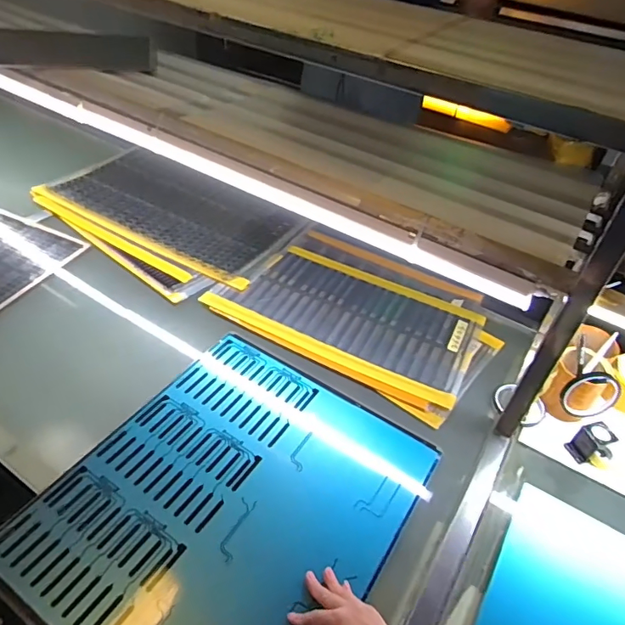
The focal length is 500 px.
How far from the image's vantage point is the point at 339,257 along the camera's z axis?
1173 millimetres

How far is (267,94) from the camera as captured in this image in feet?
3.580

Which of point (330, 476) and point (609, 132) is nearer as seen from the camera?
point (609, 132)

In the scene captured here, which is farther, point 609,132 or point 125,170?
point 125,170

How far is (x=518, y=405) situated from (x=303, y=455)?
1.149ft

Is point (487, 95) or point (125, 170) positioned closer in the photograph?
point (487, 95)

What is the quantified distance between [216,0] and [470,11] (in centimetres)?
109.4

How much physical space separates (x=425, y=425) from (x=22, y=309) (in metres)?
0.818

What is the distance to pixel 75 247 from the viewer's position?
3.666 feet

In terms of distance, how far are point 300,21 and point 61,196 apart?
839 mm

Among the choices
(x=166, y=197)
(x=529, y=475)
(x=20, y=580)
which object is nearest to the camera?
(x=20, y=580)

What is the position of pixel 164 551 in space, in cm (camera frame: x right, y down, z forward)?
(-19.2, 31.0, 64.4)

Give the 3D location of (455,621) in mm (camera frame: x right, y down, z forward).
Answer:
(182, 393, 631)

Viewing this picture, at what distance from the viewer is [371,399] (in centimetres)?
86.8

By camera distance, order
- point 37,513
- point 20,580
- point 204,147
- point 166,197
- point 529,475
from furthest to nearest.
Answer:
point 166,197 → point 204,147 → point 529,475 → point 37,513 → point 20,580

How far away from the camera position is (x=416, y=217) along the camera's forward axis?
708mm

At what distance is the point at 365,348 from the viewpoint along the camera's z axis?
3.126ft

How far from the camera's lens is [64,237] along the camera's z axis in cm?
112.3

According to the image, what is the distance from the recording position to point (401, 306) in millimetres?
1053

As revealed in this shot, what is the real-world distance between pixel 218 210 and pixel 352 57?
2.336ft

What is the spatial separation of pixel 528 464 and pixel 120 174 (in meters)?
1.219

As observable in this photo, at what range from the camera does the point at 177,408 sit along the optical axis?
2.668 feet

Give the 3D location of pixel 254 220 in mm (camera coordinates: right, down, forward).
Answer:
(-149, -236, 1268)
